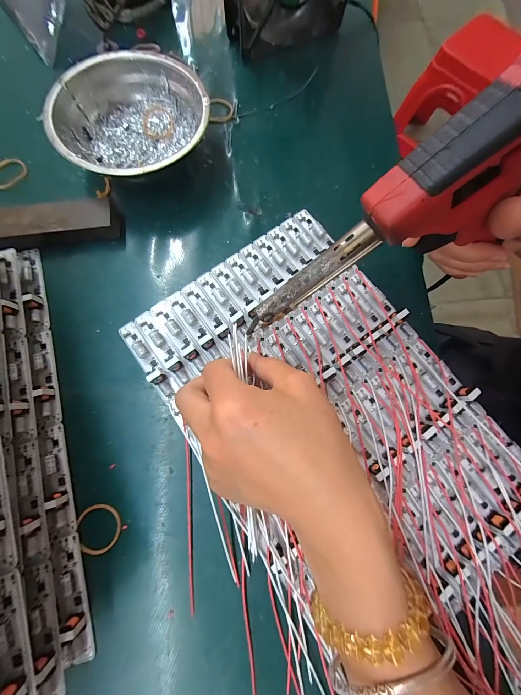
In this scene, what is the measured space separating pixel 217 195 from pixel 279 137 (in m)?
0.089

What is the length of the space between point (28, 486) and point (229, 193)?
0.891 ft

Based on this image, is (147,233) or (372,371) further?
(147,233)

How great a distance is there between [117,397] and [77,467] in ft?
0.183

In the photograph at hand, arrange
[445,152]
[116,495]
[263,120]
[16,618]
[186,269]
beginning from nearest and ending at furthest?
1. [445,152]
2. [16,618]
3. [116,495]
4. [186,269]
5. [263,120]

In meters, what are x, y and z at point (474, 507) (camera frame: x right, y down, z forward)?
(0.150, 0.112, 0.184)

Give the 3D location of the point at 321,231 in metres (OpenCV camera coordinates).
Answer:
(0.052, -0.100, 0.225)

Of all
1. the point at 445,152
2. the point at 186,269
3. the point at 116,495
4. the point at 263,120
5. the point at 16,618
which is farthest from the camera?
the point at 263,120

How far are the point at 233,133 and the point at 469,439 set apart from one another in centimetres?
33.9

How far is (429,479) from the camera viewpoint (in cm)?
19.3

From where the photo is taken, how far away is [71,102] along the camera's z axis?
226 mm

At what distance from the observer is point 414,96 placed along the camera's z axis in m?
0.890

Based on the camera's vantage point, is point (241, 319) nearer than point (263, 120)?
Yes

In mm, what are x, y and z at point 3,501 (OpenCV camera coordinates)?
(-147, 88, 150)

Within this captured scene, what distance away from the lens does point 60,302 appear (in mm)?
220

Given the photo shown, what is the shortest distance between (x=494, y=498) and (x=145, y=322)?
0.289 meters

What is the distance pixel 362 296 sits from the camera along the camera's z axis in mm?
221

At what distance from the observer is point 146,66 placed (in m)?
0.235

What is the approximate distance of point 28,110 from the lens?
0.263 m

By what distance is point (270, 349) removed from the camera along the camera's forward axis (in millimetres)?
211

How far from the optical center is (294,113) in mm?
267

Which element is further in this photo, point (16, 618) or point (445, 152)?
point (16, 618)

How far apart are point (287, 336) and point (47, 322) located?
0.197m
